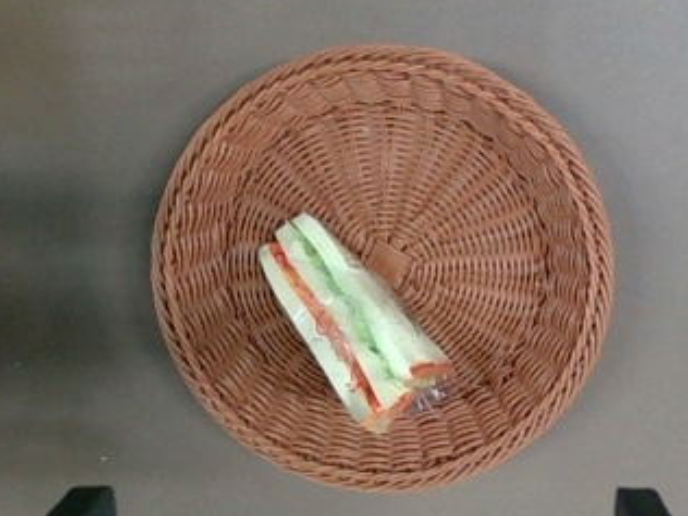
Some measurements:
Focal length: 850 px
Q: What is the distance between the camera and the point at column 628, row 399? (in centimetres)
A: around 59.4 cm
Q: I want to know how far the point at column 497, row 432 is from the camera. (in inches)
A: around 22.2 in
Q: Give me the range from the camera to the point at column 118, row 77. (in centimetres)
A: around 57.9 cm
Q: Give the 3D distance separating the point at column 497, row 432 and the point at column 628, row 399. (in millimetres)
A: around 107 mm
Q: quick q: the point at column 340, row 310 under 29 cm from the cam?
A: no
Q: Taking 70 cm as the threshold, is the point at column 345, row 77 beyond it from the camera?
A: no
